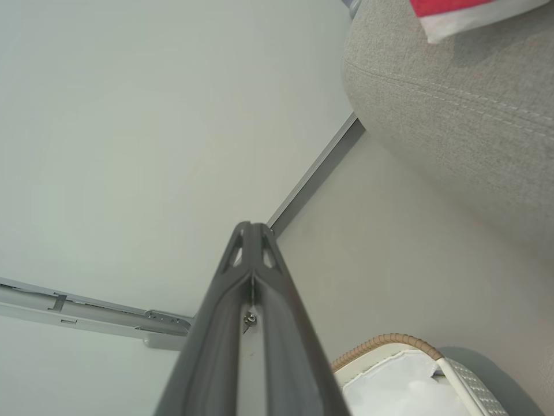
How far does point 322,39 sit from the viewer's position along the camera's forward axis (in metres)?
0.571

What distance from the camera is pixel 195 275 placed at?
827 millimetres

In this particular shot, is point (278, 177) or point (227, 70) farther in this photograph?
point (278, 177)

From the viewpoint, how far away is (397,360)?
38.5cm

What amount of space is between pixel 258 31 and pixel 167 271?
0.641m

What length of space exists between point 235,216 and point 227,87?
0.324 meters

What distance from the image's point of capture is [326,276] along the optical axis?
0.667 m

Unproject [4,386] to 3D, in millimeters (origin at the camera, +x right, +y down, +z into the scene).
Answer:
(-531, 353, 471)

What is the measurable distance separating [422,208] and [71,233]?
766mm

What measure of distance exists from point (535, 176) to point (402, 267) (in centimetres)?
39.4

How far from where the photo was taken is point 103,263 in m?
0.702

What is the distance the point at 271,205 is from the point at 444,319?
44.4cm

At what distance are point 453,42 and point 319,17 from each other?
0.427 meters

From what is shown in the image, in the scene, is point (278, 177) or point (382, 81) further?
point (278, 177)

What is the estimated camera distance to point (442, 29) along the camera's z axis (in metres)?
0.173

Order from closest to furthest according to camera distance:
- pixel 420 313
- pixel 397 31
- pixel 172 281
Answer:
pixel 397 31, pixel 420 313, pixel 172 281

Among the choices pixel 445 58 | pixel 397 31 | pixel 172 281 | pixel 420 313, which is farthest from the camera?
pixel 172 281

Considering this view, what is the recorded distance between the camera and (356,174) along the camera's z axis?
711mm

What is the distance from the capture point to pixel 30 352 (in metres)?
0.542

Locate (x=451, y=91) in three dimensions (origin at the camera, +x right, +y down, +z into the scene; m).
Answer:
(0.121, -0.081, 0.209)

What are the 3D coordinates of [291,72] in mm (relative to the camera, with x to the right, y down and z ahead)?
(29, -279, 588)

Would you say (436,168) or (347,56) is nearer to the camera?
(436,168)

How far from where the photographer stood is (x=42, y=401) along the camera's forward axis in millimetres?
495
